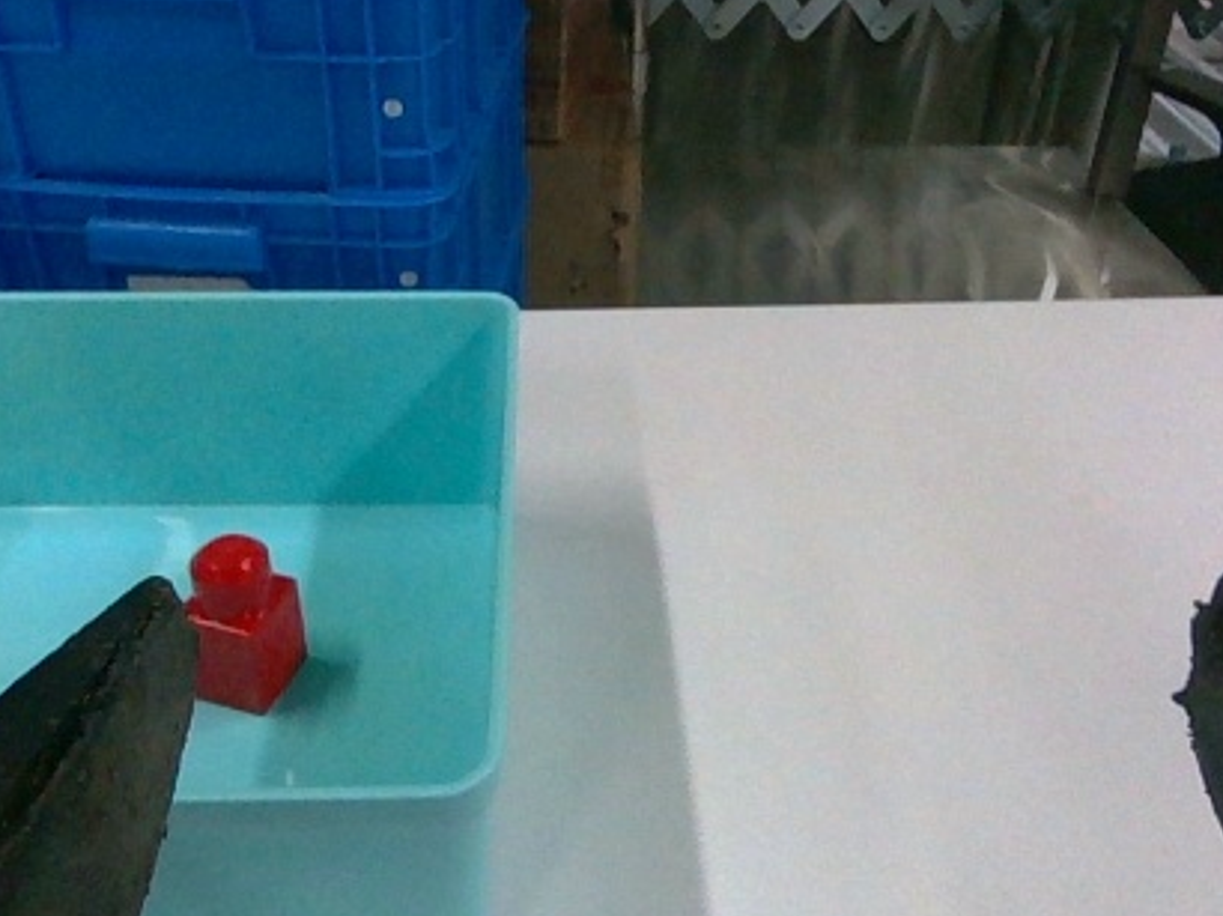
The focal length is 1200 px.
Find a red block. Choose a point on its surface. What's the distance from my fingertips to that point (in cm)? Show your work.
Where the fingertips would meet: pixel (678, 596), depth: about 10.1 cm
Red block: pixel (246, 619), depth: about 39.2 cm
Forward = object depth - fingertip depth = 39.2 - 10.1 = 29.1 cm
Right of the fingertips: about -11.5 cm
Down from the fingertips: about 7.3 cm
Distance = sqrt(forward^2 + right^2 + down^2) = sqrt(29.1^2 + (-11.5)^2 + 7.3^2) = 32.1 cm
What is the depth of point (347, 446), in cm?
49.1
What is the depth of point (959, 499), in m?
0.533
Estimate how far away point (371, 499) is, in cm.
50.2
